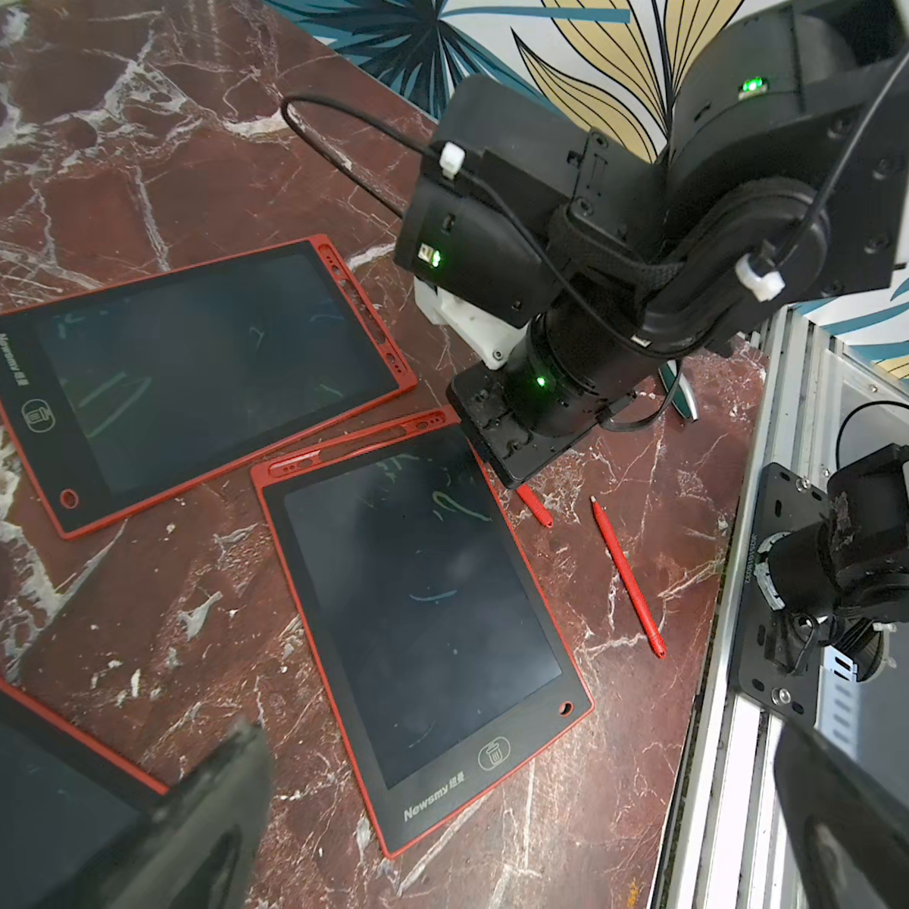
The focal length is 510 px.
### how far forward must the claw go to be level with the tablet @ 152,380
approx. 24.4 centimetres

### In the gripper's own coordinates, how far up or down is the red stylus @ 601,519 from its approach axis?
down 13.2 centimetres

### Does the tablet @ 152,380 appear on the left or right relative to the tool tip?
left

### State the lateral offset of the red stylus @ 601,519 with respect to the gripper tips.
right 6.2 centimetres

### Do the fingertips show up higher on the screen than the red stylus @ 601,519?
nope

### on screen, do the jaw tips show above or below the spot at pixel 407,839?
above

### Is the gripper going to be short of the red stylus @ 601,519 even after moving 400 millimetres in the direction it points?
nope

